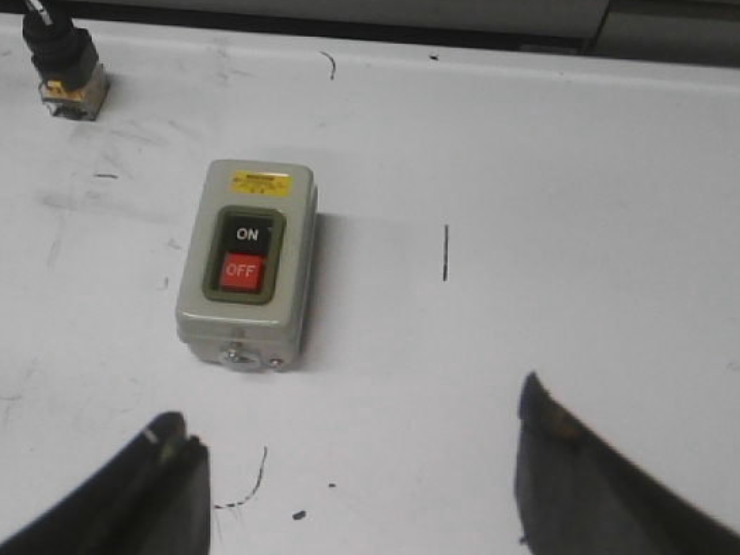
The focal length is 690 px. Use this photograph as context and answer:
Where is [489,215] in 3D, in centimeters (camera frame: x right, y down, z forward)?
(7.0, -3.6, 40.9)

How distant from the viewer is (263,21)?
0.485 m

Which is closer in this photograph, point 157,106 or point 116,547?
point 116,547

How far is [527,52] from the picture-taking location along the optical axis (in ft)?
1.569

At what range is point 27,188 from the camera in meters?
0.405

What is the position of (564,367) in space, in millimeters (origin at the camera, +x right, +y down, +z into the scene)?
(99, 46, 363)

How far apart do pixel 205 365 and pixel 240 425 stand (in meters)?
0.038

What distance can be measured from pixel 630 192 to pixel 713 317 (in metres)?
0.087

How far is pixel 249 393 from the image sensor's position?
0.348 metres

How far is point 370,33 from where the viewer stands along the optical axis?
48.2 centimetres

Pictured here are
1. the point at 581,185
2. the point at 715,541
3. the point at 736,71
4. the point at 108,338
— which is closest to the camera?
the point at 715,541

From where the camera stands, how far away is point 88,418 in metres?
0.338

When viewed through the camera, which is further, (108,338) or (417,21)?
(417,21)

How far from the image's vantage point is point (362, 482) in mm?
329

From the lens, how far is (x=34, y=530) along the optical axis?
0.077m

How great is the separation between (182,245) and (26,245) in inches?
3.43

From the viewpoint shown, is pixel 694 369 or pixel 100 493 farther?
pixel 694 369

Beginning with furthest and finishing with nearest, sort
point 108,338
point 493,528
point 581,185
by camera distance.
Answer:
point 581,185 > point 108,338 > point 493,528

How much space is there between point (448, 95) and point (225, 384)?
0.779 ft

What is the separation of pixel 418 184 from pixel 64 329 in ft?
0.704

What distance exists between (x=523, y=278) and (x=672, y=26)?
0.681 feet

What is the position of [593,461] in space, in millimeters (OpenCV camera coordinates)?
(29, 23, 91)

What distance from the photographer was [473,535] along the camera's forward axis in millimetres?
319
